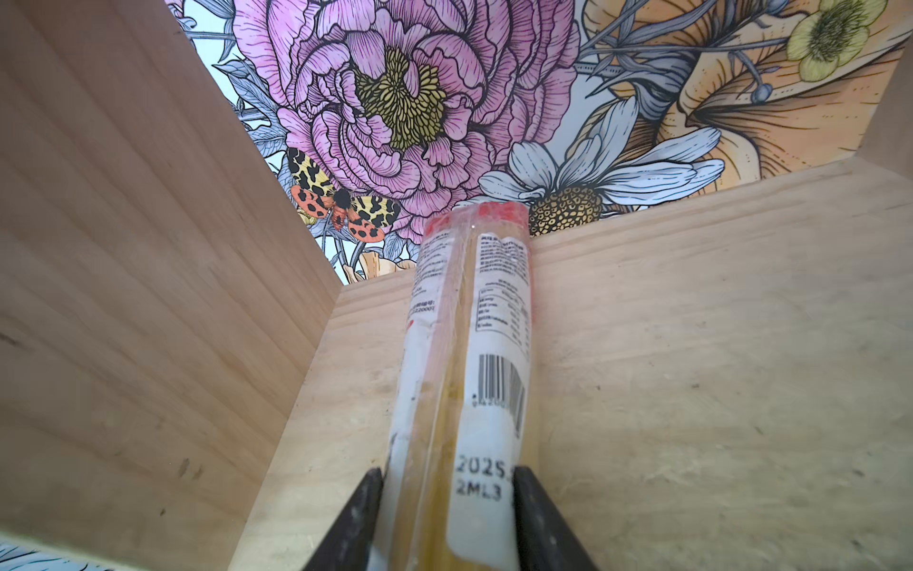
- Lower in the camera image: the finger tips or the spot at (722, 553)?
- The spot at (722, 553).
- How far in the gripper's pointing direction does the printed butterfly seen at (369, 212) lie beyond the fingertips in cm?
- About 39.1 cm.
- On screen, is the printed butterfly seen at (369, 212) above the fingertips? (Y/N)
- Y.
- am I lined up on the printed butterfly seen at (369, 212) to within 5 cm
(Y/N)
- N.
